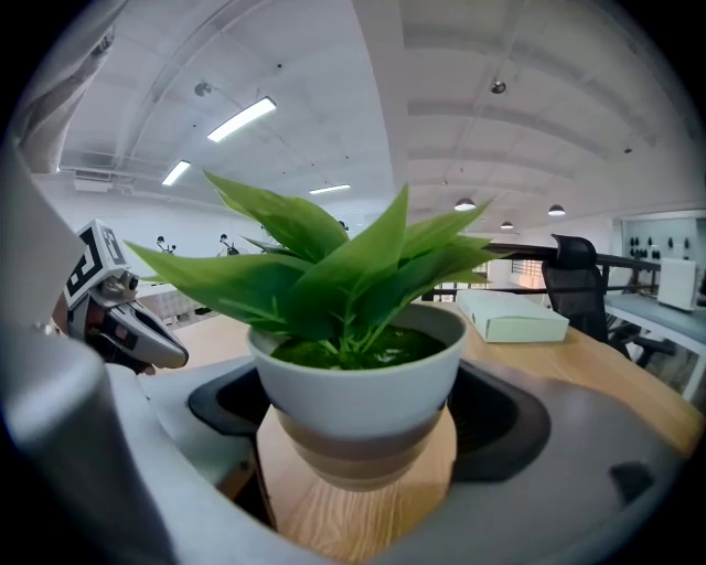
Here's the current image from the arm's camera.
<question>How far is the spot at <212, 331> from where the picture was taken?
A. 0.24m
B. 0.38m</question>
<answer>B. 0.38m</answer>
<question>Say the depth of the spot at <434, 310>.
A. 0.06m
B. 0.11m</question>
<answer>B. 0.11m</answer>
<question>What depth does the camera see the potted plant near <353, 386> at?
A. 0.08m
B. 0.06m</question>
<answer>B. 0.06m</answer>
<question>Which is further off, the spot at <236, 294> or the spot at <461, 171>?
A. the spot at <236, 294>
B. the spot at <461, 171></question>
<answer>B. the spot at <461, 171></answer>
